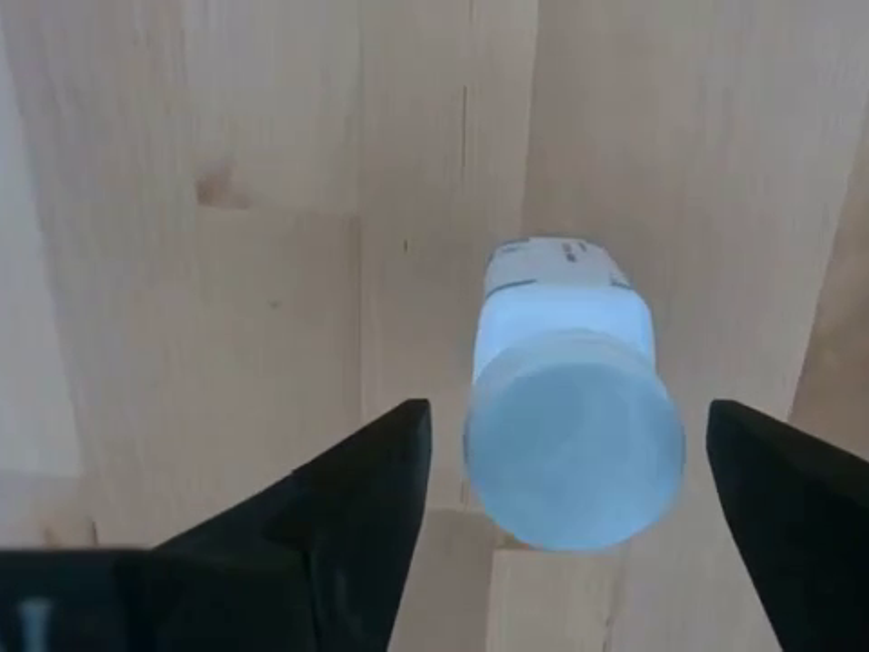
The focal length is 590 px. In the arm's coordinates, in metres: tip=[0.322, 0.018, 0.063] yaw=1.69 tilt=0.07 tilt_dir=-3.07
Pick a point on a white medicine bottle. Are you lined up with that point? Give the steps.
White medicine bottle: at (572, 435)
Spot straight below the gripper: (571, 423)
Error right in the image ≈ 0.000 m
Error up in the image ≈ 0.001 m
Image right, in the arm's axes = (cos(yaw), sin(yaw)) = (cos(1.69), sin(1.69)) = (-0.119, 0.993)
Image up, in the arm's axes = (-sin(yaw), cos(yaw)) = (-0.993, -0.119)
Move = error right * image right + error up * image up = 0.000 * (-0.119, 0.993) + 0.001 * (-0.993, -0.119) = (-0.001, 0.000) m
New position = tip + move = (0.322, 0.018) + (-0.001, 0.000) = (0.321, 0.018) m
Length of the move = sqrt((-0.001)^2 + 0.000^2) = 0.001 m
Lined up (within 0.02 m)? 0.001 < 0.02, so yes
